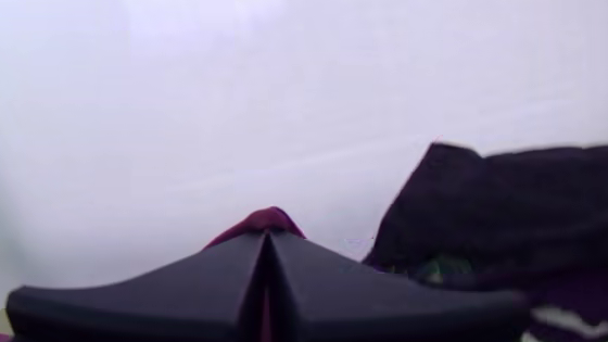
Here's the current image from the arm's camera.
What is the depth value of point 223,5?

Around 0.474 metres.

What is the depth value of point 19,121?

Around 0.552 metres.

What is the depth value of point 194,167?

Around 0.573 metres.

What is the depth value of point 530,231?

Around 0.270 metres.

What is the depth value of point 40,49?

Around 0.498 metres.

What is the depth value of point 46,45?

Around 0.495 metres.

